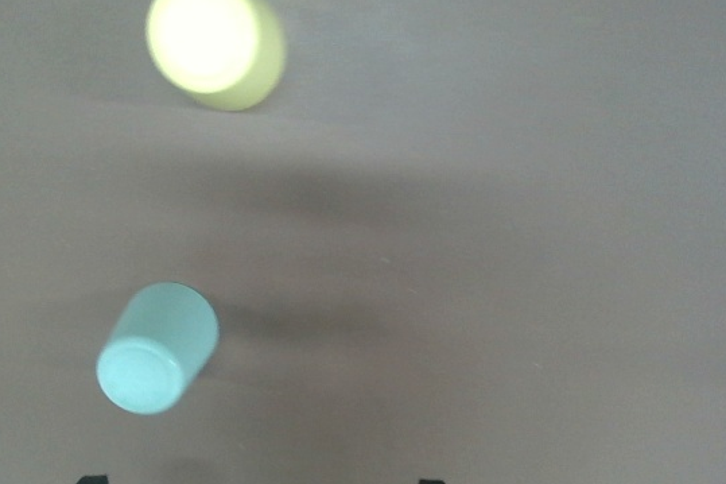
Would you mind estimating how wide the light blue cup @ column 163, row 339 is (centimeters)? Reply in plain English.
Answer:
The width of the light blue cup @ column 163, row 339 is 6.2 centimeters.
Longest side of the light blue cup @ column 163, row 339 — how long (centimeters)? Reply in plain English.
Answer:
The length of the light blue cup @ column 163, row 339 is about 10.1 centimeters.
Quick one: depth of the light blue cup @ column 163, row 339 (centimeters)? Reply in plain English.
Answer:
The camera sees the light blue cup @ column 163, row 339 at a depth of 33.4 centimeters.
